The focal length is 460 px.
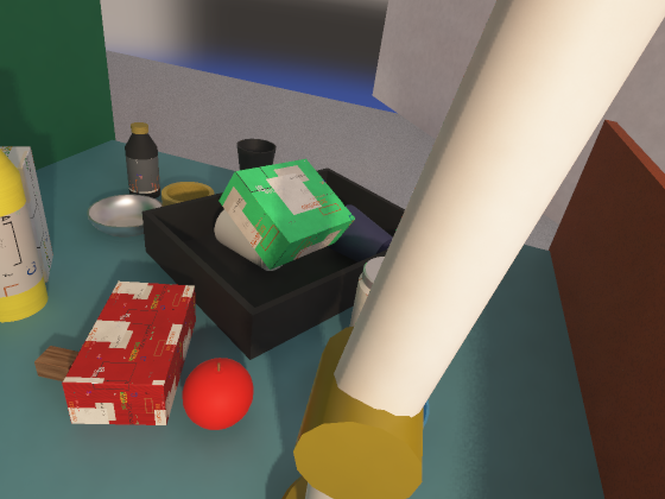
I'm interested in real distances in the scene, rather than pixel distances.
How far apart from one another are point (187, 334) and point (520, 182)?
19.24 inches

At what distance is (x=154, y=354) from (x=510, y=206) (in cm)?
42.8

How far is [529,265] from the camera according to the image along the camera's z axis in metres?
0.896

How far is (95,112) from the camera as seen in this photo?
107.3cm

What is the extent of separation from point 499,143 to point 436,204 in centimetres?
4.1

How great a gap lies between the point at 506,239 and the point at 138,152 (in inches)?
31.53

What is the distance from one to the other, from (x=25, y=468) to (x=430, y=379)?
413mm

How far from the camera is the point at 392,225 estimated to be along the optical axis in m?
0.883

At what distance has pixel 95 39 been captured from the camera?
101.3cm

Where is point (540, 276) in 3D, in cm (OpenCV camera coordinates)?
(39.4, 5.0, 86.8)

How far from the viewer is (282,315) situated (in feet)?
1.981

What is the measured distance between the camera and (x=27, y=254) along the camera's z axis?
1.920 feet

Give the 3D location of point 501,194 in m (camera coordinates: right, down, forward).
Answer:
(0.075, -0.024, 0.203)

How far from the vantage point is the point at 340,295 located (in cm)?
67.9

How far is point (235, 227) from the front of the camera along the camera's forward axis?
2.439 ft

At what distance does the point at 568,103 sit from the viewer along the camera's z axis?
0.589 ft

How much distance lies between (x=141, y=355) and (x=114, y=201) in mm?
437

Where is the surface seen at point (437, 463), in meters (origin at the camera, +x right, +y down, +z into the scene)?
(0.115, 0.234, 0.510)
